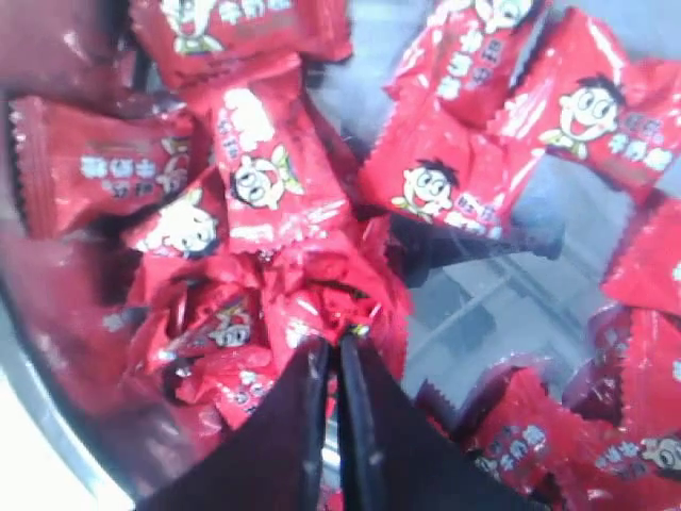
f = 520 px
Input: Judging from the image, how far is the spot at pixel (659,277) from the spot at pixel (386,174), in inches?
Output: It comes to 2.7 inches.
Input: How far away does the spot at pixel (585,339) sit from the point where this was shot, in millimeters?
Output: 139 millimeters, roughly.
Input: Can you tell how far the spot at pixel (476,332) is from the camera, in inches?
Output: Looks like 5.6 inches.
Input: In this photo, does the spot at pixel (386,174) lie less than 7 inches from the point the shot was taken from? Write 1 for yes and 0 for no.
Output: 1
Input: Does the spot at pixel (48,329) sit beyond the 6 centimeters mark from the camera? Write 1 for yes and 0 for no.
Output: 1
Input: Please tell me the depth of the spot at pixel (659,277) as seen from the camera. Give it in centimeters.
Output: About 12.2 centimeters from the camera.
